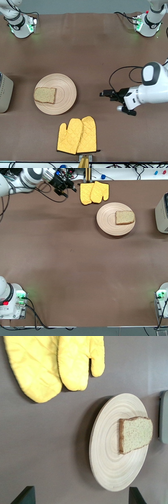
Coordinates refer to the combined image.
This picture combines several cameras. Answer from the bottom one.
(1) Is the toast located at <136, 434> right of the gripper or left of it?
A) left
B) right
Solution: B
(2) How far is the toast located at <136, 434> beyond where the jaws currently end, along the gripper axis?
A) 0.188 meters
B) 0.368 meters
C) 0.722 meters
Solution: B
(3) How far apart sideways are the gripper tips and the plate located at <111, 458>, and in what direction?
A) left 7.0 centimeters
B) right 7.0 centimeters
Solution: B
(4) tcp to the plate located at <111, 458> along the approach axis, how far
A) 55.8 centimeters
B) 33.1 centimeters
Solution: B
